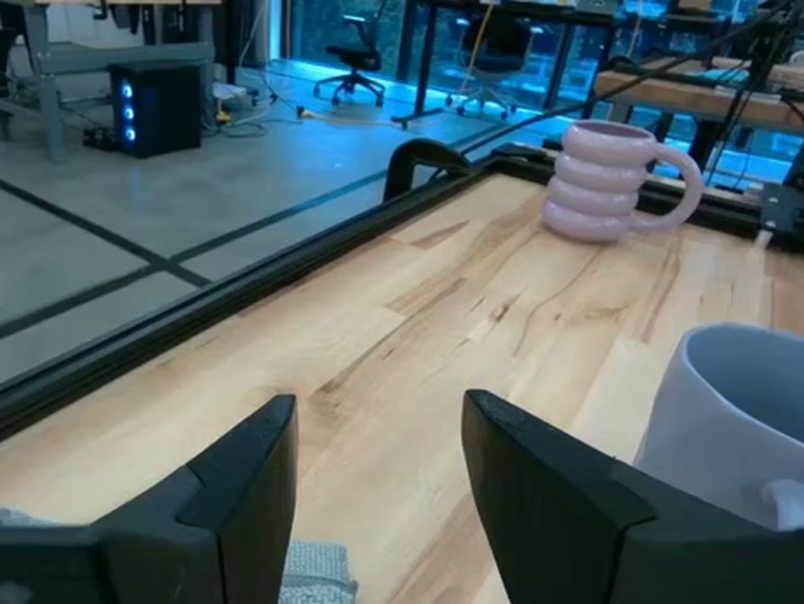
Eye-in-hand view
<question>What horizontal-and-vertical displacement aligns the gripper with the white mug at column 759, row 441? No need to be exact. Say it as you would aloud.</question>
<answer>right: one hundred thirty-six millimetres, then down: forty-eight millimetres</answer>
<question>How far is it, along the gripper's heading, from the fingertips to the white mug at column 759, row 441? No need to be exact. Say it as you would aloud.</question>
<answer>sixty-seven millimetres</answer>
